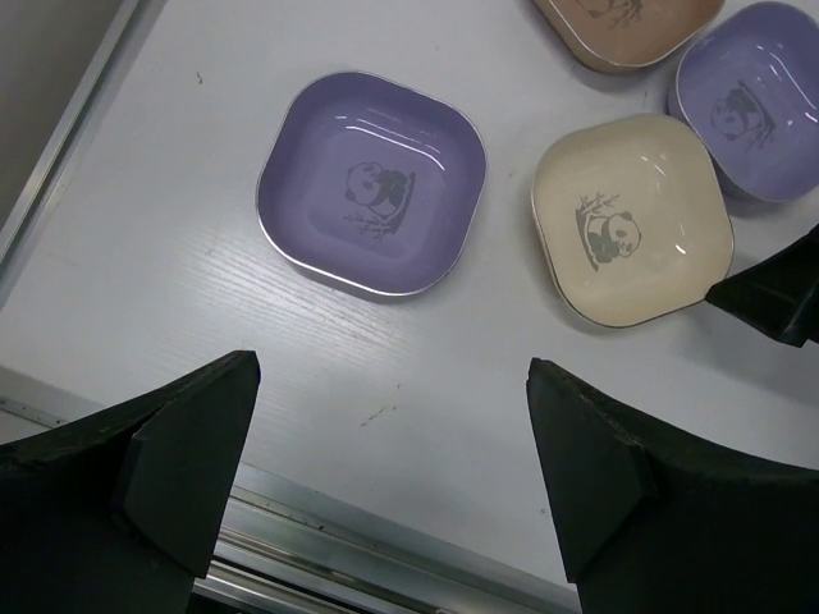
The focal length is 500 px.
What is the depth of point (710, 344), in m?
0.387
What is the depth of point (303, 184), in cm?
35.9
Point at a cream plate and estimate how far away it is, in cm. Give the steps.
Position in the image: (632, 220)
Edge pixels: (600, 125), (663, 313)
Apparent size = √((663 − 600)² + (313 − 125)²) = 198 px
True size ≈ 15.3 cm
Distance = focal length × true size / apparent size = 500 × 15.3 / 198 = 38.6 cm
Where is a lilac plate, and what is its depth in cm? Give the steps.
Position in the image: (371, 184)
Edge pixels: (276, 146), (469, 225)
Apparent size = √((469 − 276)² + (225 − 146)²) = 209 px
True size ≈ 14.2 cm
Distance = focal length × true size / apparent size = 500 × 14.2 / 209 = 34.0 cm
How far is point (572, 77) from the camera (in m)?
0.398
